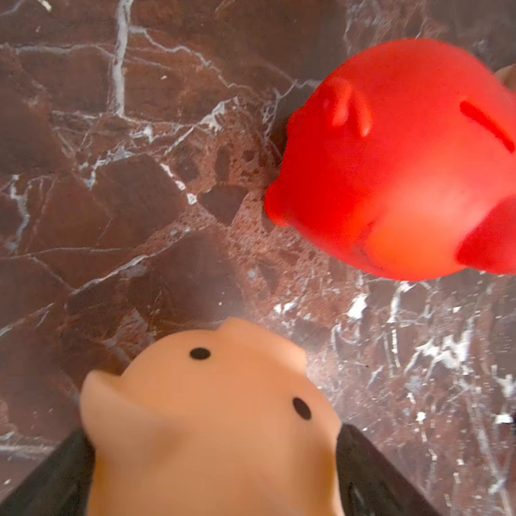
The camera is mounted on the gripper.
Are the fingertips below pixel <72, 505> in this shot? No.
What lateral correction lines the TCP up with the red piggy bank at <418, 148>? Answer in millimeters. The left-right offset of the red piggy bank at <418, 148> with respect to the end effector is 78 millimeters to the right.
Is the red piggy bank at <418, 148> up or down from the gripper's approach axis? In the gripper's frame, the vertical direction toward the red piggy bank at <418, 148> is up.
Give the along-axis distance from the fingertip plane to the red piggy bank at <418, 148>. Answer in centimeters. The axial distance from the jaws to the red piggy bank at <418, 148> is 6.2 centimeters.
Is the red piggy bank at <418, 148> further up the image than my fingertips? Yes.
